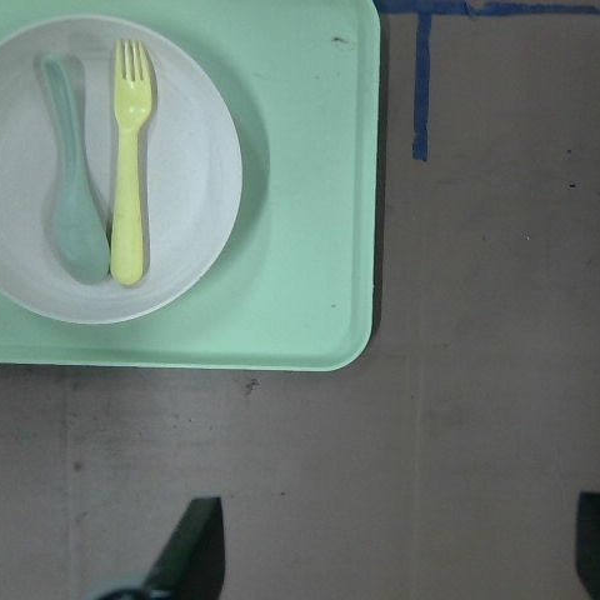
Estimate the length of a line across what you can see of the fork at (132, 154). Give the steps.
Real size ~ 16.2 cm
Edge pixels: (129, 284), (135, 40)
Apparent size = sqrt((135 - 129)**2 + (284 - 40)**2) = 244 px
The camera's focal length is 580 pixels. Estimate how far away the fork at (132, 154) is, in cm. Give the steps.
Distance = focal length * real size / apparent size = 580 * 16.2 / 244 = 38.5 cm
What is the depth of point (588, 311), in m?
0.418
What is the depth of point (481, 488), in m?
0.429
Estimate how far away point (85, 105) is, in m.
0.395
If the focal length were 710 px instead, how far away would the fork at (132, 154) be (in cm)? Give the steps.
Distance = focal length * real size / apparent size = 710 * 16.2 / 244 = 47.1 cm
